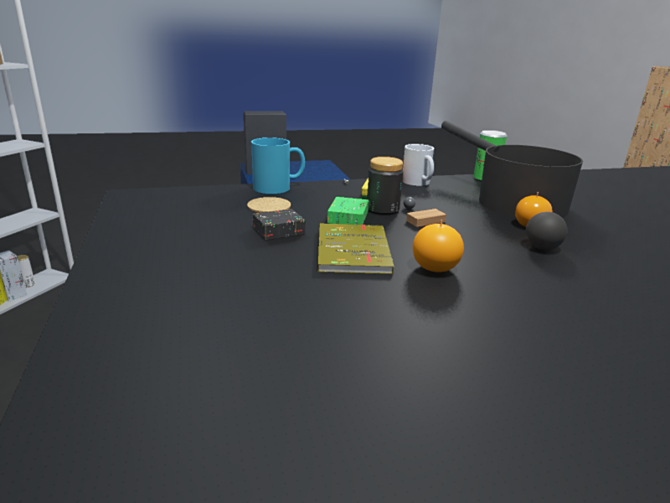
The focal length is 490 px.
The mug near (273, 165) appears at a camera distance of 1098 mm.
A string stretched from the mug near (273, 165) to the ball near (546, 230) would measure 583 mm.
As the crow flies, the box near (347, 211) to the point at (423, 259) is 240 mm.
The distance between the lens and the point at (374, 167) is 993 mm.
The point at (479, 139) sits 1171 mm from the camera.
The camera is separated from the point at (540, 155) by 1154 mm.
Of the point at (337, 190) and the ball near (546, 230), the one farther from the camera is the point at (337, 190).
